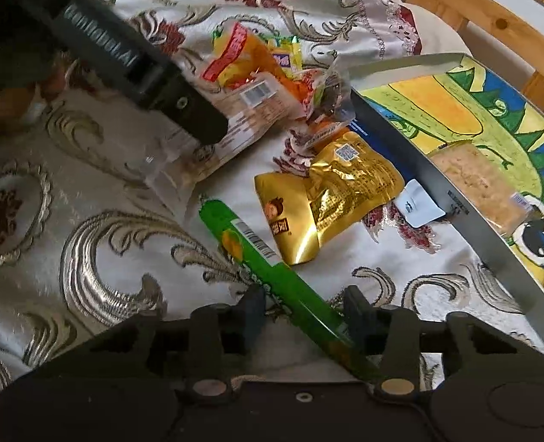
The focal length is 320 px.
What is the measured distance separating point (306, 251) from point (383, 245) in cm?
5.5

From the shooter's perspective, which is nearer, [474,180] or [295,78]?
[474,180]

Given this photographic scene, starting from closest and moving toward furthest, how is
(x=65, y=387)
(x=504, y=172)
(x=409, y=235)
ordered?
(x=65, y=387)
(x=409, y=235)
(x=504, y=172)

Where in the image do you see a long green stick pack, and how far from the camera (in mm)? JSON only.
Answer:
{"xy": [266, 260], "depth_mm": 152}

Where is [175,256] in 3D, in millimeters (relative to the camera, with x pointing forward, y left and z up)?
(147, 46, -17)

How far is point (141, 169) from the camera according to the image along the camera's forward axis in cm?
17.2

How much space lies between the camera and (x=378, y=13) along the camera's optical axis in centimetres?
37.3

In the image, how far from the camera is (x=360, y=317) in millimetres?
104

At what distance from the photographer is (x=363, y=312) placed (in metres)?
0.104

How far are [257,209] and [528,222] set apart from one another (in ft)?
0.817

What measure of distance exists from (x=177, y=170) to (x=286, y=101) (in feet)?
0.358

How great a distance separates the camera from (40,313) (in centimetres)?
10.4

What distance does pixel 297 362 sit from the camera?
137mm

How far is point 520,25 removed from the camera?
29.0cm

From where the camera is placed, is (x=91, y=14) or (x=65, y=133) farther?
(x=65, y=133)

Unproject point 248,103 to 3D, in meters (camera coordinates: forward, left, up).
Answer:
(0.212, 0.017, 0.081)

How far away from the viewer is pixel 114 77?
0.287 ft

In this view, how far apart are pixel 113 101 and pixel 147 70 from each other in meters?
0.160

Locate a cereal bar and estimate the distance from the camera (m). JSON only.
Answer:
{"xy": [480, 179], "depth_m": 0.237}

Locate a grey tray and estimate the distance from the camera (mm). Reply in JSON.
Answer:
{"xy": [450, 196], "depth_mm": 219}
